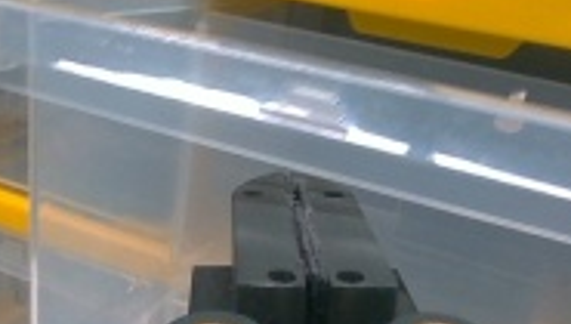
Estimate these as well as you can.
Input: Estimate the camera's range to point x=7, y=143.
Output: approx. 0.233 m
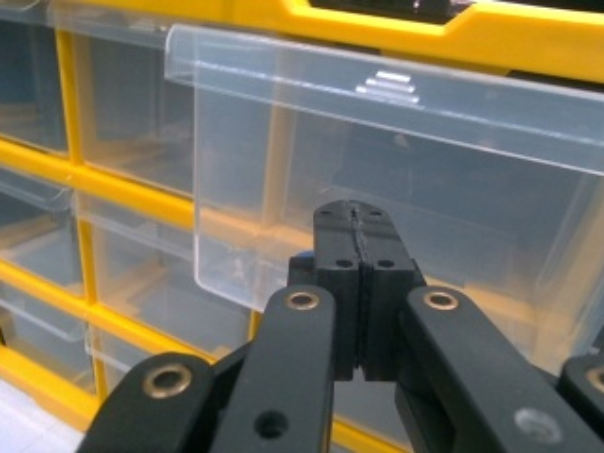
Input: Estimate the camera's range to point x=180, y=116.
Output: approx. 0.199 m
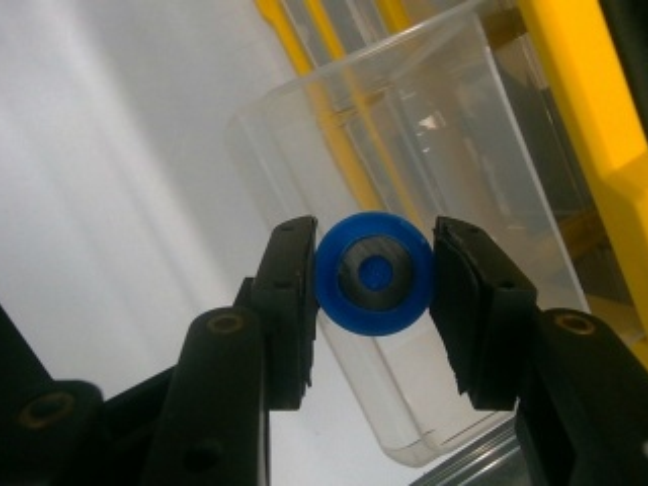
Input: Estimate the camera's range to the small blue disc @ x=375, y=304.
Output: approx. 0.090 m
